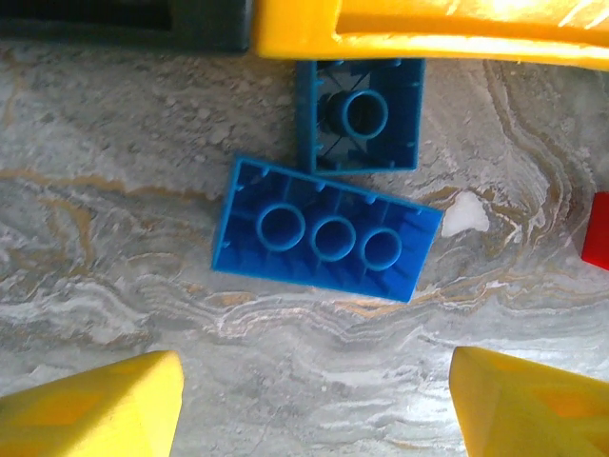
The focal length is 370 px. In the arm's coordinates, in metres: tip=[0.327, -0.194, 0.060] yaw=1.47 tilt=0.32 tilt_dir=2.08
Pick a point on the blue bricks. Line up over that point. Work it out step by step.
Blue bricks: pixel (324, 233)
Spot straight below the gripper: (282, 294)
Gap right in the picture ≈ 0.010 m
Gap up in the picture ≈ 0.027 m
Picture right, in the arm's axes = (cos(yaw), sin(yaw)) = (cos(1.47), sin(1.47)) = (0.101, 0.995)
Picture up, in the arm's axes = (-sin(yaw), cos(yaw)) = (-0.995, 0.101)
Move = gap right · picture right + gap up · picture up = 0.010 · (0.101, 0.995) + 0.027 · (-0.995, 0.101) = (-0.026, 0.013) m
New position = tip + move = (0.327, -0.194) + (-0.026, 0.013) = (0.301, -0.181) m
Distance to move = √((-0.026)² + 0.013²) = 0.029 m
Lined up already (within 0.02 m)? 0.029 ≥ 0.02, so no
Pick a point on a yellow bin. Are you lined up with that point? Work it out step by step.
Yellow bin: pixel (428, 29)
Spot straight below the gripper: (282, 294)
Gap right in the picture ≈ 0.028 m
Gap up in the picture ≈ 0.080 m
Picture right, in the arm's axes = (cos(yaw), sin(yaw)) = (cos(1.47), sin(1.47)) = (0.101, 0.995)
Picture up, in the arm's axes = (-sin(yaw), cos(yaw)) = (-0.995, 0.101)
Move = gap right · picture right + gap up · picture up = 0.028 · (0.101, 0.995) + 0.080 · (-0.995, 0.101) = (-0.077, 0.036) m
New position = tip + move = (0.327, -0.194) + (-0.077, 0.036) = (0.250, -0.158) m
Distance to move = √((-0.077)² + 0.036²) = 0.085 m
Lined up (within 0.02 m)? 0.085 ≥ 0.02, so no
